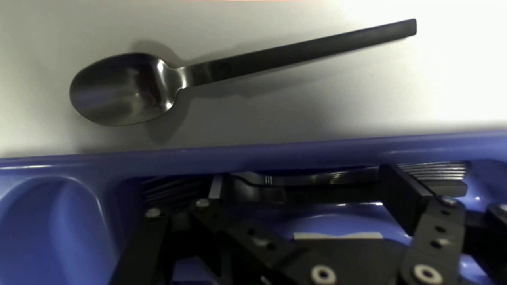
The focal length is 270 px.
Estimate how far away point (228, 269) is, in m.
0.095
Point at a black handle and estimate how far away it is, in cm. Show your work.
Pixel: (238, 65)
Edge pixels: (208, 72), (416, 28)
Size in pixels = sqrt((416 - 208)^2 + (72 - 28)^2) = 213 px
True size ≈ 11.7 cm
Depth = focal length * true size / size in pixels = 270 * 11.7 / 213 = 14.8 cm
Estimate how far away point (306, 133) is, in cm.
17.3
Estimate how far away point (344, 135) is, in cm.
17.2
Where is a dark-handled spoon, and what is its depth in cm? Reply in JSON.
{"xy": [125, 88], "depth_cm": 15.2}
